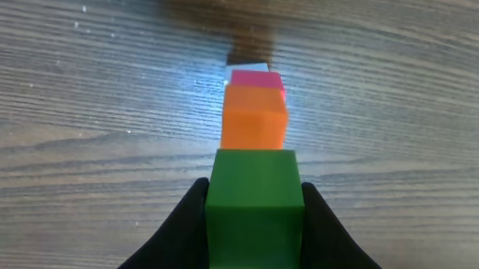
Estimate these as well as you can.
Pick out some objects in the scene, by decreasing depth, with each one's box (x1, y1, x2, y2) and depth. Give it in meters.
- light blue block: [224, 63, 269, 85]; 0.188 m
- pink block: [230, 70, 286, 99]; 0.151 m
- orange block: [221, 84, 289, 150]; 0.125 m

